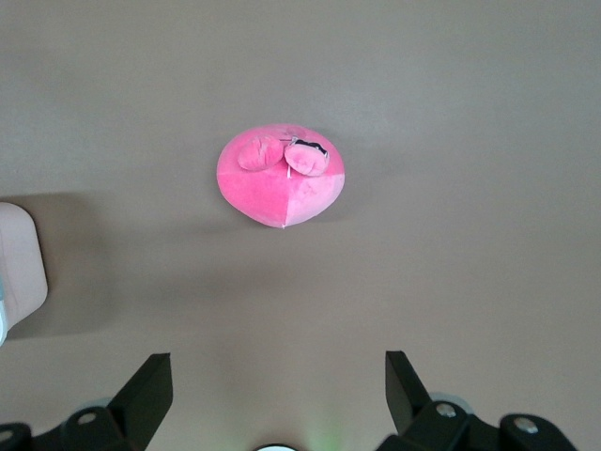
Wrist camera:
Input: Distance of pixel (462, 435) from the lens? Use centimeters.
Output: 9.6 cm
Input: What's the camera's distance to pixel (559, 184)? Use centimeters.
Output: 61.8 cm
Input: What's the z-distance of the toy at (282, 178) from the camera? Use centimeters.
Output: 46.1 cm
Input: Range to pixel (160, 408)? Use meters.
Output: 0.136 m
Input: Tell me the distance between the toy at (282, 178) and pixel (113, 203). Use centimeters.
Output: 33.7 cm
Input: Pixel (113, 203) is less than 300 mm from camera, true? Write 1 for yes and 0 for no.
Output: 0
